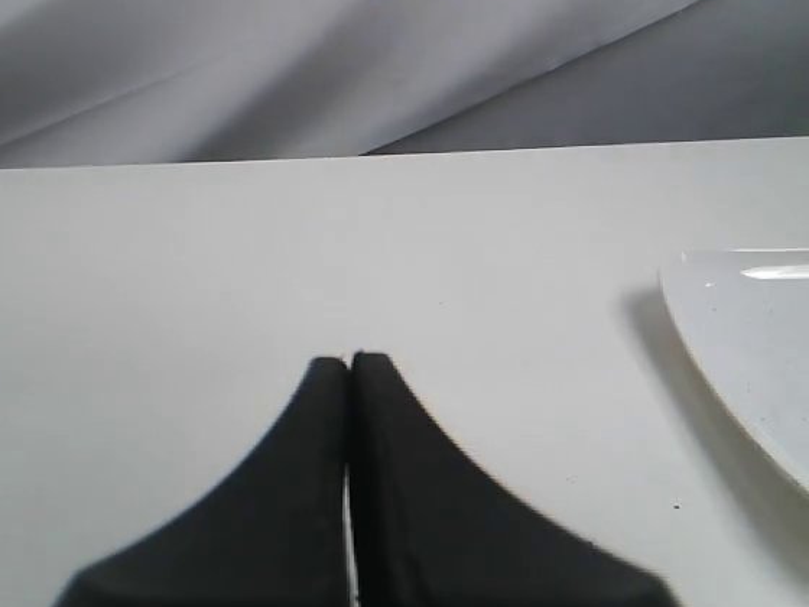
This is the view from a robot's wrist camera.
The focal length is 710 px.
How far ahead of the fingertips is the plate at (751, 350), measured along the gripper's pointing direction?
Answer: Approx. 25.1 cm
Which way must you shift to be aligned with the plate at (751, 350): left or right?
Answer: Right
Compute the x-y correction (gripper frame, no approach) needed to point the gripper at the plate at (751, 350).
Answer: Right by 22.3 cm and down by 12.2 cm
